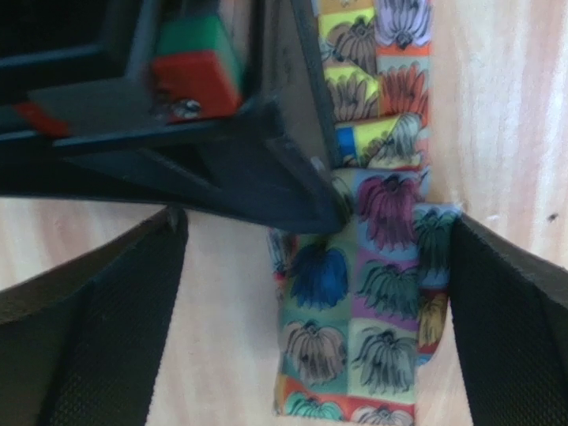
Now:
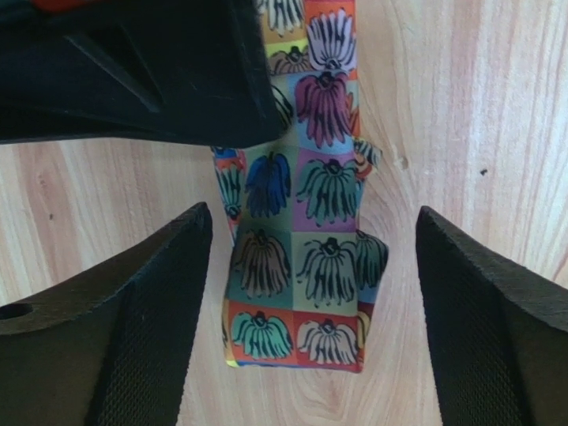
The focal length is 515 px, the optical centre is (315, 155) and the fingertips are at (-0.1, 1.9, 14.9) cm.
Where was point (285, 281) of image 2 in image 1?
[340, 367]
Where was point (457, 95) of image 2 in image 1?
[527, 135]
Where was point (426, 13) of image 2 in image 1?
[497, 43]
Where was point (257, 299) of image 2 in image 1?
[310, 387]
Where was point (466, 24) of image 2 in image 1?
[542, 56]
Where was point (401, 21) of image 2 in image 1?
[469, 53]
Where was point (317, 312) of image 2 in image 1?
[371, 398]
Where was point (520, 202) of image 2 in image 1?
out of view
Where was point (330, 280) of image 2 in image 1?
[386, 370]
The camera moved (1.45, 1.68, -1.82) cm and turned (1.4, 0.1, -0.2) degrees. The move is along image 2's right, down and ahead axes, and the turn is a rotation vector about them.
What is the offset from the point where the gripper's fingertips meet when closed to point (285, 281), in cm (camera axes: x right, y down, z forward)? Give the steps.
In image 1: (340, 367)
Lens distortion: small
Without the rotation = (340, 367) rotated by (-1.4, -0.1, 0.2) degrees = (339, 382)
Shift in y = 382 - 281 = 101 px
Pixels from centre = 382 - 155 = 227 px
Depth = (focal length * move down - pixels from centre * move ahead) / shift = (515 * 1.68 - 227 * (-1.82)) / 101 = (865.2 - (-413.14)) / 101 = 1278.34 / 101 = 12.7 cm
Right of the camera = (x - centre x) * depth / focal length = (285 - 315) * 12.7 / 515 = -0.7 cm
Down from the camera = (y - centre y) * depth / focal length = (281 - 155) * 12.7 / 515 = 3.1 cm
Offset = (right, down, depth) - fingertips = (-0.7, 3.1, 12.7) - (-0.1, 1.9, 14.9) = (-0.6, 1.2, -2.2) cm
Between the fingers? yes
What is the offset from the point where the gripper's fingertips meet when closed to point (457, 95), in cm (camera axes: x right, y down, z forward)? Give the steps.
In image 1: (527, 135)
Lens distortion: small
Without the rotation = (527, 135) rotated by (-1.4, -0.1, 0.2) degrees = (526, 148)
Shift in x = 526 - 457 = 69 px
Pixels from centre = 526 - 315 = 211 px
Depth = (focal length * move right - pixels from centre * move ahead) / shift = (515 * 1.45 - 211 * (-1.82)) / 69 = (746.75 - (-384.02)) / 69 = 1130.77 / 69 = 16.4 cm
Right of the camera = (x - centre x) * depth / focal length = (457 - 315) * 16.4 / 515 = 4.5 cm
Down from the camera = (y - centre y) * depth / focal length = (95 - 155) * 16.4 / 515 = -1.9 cm
Offset = (right, down, depth) - fingertips = (4.5, -1.9, 16.4) - (-0.1, 1.9, 14.9) = (4.6, -3.8, 1.5) cm
Between the fingers? no
